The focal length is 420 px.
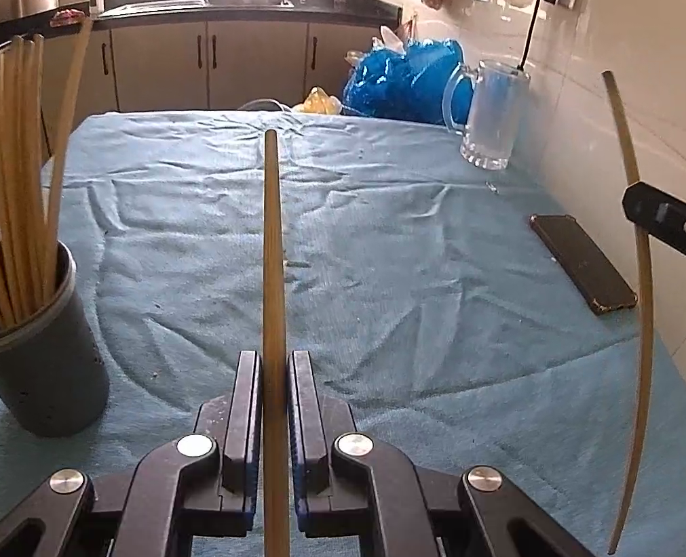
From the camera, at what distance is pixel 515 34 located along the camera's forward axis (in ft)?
2.403

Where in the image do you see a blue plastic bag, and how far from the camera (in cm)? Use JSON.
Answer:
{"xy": [405, 80], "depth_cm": 81.5}

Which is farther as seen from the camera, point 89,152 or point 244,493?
point 89,152

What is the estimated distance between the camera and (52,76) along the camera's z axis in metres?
1.200

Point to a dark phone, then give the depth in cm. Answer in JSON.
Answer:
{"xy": [585, 263], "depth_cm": 43.2}

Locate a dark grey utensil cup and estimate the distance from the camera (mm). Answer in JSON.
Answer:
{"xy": [35, 352], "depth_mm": 157}

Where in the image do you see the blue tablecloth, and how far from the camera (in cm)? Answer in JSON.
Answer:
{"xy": [381, 277], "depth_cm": 37.3}

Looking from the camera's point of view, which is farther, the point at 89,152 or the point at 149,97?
the point at 149,97

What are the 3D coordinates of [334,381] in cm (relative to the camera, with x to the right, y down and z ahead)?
(-0.5, 7.1, 28.3)

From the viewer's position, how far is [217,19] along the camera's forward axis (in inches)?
48.79

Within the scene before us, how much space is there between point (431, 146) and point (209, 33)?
3.675 feet

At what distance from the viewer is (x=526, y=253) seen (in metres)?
0.440

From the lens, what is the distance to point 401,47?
120.1 cm

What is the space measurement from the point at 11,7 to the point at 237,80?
3.208 ft

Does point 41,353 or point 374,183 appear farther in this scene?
point 374,183

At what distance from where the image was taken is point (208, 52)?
1.313 meters

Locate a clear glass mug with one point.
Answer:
[493, 114]

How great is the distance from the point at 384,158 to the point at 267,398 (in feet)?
1.616

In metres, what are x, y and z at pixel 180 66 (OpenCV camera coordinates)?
(-0.582, -0.795, 1.320)

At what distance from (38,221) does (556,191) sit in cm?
78.5

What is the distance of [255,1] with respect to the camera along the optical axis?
133.9cm

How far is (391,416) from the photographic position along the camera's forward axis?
269 mm
